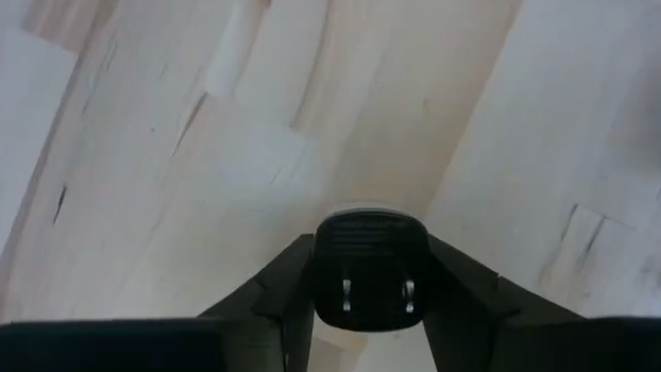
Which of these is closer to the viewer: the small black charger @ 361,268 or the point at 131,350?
the point at 131,350
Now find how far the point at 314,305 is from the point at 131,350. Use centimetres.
5 centimetres
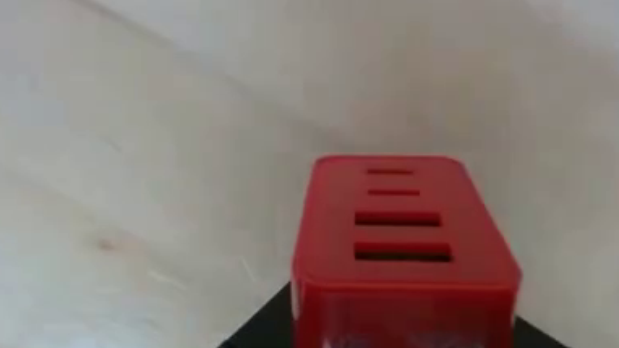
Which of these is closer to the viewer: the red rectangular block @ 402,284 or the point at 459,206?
the red rectangular block @ 402,284
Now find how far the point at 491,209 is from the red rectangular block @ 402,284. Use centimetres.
6 centimetres
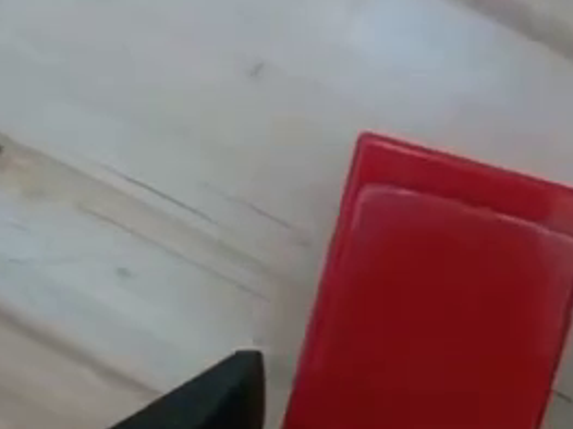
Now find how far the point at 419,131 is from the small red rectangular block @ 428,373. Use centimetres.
3 centimetres
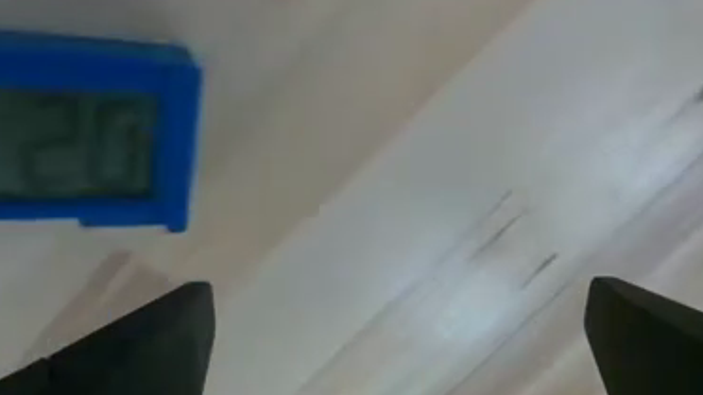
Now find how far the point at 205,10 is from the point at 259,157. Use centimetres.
4 centimetres
